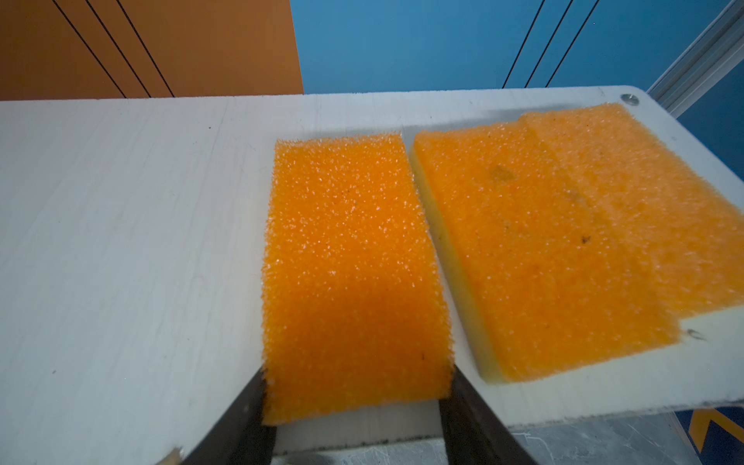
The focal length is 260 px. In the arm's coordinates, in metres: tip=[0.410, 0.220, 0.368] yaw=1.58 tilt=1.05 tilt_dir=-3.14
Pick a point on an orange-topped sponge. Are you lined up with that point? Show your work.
Orange-topped sponge: pixel (357, 340)
Going straight down, the gripper lands at: (360, 374)
Error right in the image: about -0.001 m
Error up in the image: about 0.008 m
Image right, in the arm's axes = (cos(yaw), sin(yaw)) = (cos(1.58), sin(1.58)) = (-0.009, 1.000)
Image up, in the arm's axes = (-sin(yaw), cos(yaw)) = (-1.000, -0.009)
Move = error right * image right + error up * image up = -0.001 * (-0.009, 1.000) + 0.008 * (-1.000, -0.009) = (-0.008, -0.001) m
Goal = tip + move = (0.410, 0.220) + (-0.008, -0.001) = (0.402, 0.219) m
Distance to move = sqrt((-0.008)^2 + (-0.001)^2) = 0.008 m
Lined up (within 0.02 m)? 0.008 < 0.02, so yes
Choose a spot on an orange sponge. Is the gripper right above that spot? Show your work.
Orange sponge: pixel (634, 186)
Going straight down, the gripper lands at: (360, 374)
Error right in the image: about 0.134 m
Error up in the image: about 0.074 m
Image right, in the arm's axes = (cos(yaw), sin(yaw)) = (cos(1.58), sin(1.58)) = (-0.009, 1.000)
Image up, in the arm's axes = (-sin(yaw), cos(yaw)) = (-1.000, -0.009)
Move = error right * image right + error up * image up = 0.134 * (-0.009, 1.000) + 0.074 * (-1.000, -0.009) = (-0.075, 0.133) m
Goal = tip + move = (0.410, 0.220) + (-0.075, 0.133) = (0.335, 0.353) m
Distance to move = sqrt((-0.075)^2 + 0.133^2) = 0.153 m
Lined up (within 0.02 m)? 0.153 >= 0.02, so no
